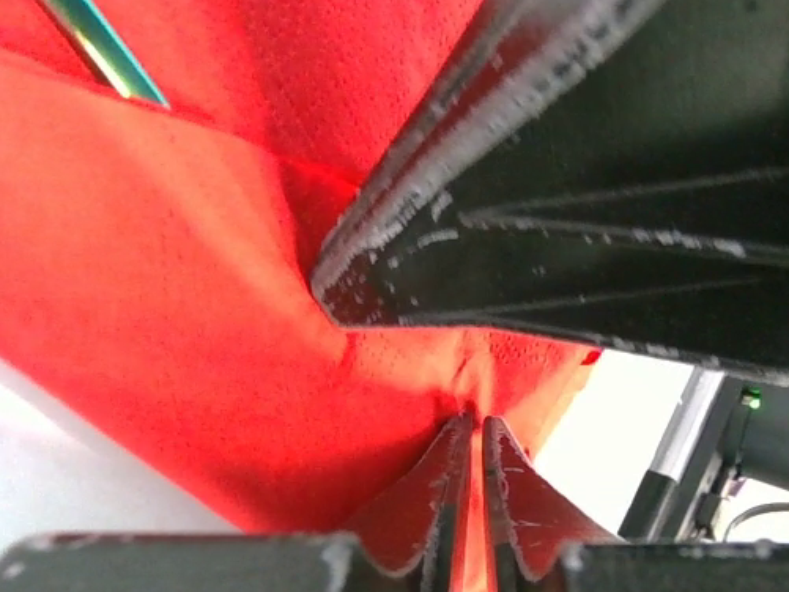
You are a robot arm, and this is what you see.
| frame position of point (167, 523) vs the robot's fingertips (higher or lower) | lower |
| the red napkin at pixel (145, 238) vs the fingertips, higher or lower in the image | higher |
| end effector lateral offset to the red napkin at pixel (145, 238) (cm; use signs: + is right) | -4 |
